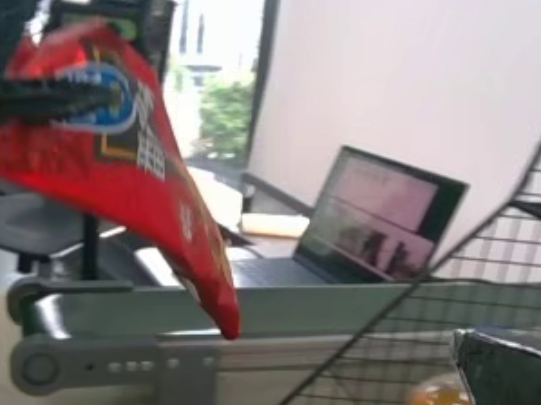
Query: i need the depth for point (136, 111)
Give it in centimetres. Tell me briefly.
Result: In this image, the depth of point (136, 111) is roughly 38.1 centimetres.
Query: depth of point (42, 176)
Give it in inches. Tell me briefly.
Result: The estimated depth of point (42, 176) from the camera is 13.2 inches.
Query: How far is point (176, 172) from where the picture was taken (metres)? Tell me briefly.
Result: Looking through the camera, point (176, 172) is about 0.398 metres away.
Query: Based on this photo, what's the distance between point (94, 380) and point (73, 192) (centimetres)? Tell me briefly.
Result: The 3D distance between point (94, 380) and point (73, 192) comes to 15.3 centimetres.
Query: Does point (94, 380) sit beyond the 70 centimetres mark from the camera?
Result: no
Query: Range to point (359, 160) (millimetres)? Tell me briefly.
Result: The distance from the camera to point (359, 160) is 1185 millimetres.
